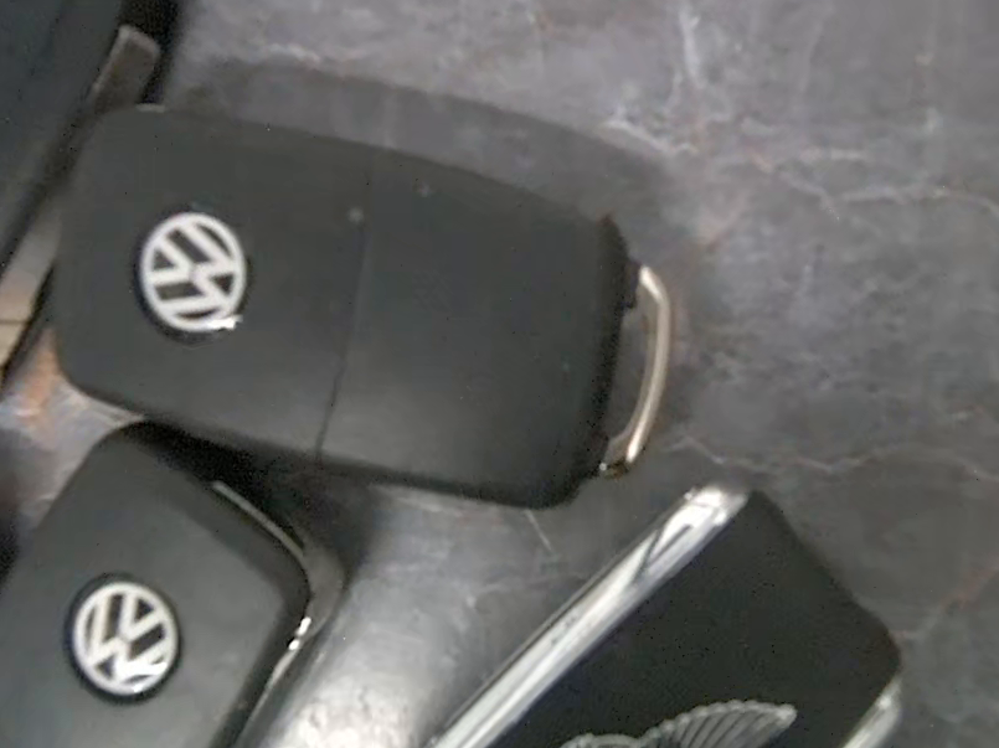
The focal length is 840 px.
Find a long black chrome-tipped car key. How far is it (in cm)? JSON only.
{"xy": [333, 304], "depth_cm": 8.9}
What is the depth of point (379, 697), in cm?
10.8
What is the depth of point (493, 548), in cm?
10.5
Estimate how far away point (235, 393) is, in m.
0.091
